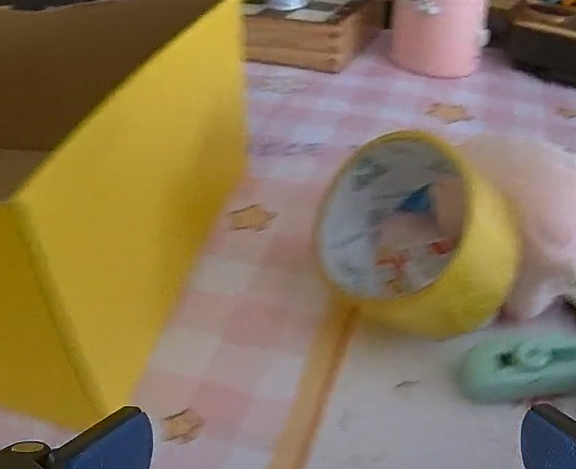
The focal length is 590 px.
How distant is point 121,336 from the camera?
22.8 cm

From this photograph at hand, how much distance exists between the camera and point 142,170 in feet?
0.759

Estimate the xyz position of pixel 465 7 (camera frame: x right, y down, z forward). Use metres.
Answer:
(0.147, -0.195, 0.458)

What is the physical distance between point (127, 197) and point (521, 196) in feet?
0.562

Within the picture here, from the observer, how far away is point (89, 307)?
19.9 centimetres

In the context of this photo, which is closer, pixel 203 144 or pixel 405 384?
pixel 405 384

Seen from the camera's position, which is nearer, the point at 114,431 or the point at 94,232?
the point at 114,431

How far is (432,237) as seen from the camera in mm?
321

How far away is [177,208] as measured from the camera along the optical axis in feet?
0.898

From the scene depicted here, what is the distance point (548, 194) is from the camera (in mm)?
247

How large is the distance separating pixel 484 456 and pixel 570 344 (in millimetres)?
66

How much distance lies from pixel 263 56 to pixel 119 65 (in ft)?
0.635

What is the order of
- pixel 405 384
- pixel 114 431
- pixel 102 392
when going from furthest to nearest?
pixel 405 384 > pixel 102 392 > pixel 114 431

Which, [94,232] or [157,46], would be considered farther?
[157,46]

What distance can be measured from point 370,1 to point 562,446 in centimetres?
51.7

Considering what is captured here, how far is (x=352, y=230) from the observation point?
283 mm

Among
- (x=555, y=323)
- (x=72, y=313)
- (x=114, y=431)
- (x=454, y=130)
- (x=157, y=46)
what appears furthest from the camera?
(x=454, y=130)

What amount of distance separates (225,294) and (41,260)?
133 mm

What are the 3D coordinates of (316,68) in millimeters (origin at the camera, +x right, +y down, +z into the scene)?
(23, -146, 504)

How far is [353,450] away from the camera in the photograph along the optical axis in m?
0.221

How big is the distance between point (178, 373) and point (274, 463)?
62 mm

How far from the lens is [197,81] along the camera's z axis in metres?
0.277

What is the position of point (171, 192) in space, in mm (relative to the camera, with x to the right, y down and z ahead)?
(-53, -19, 263)
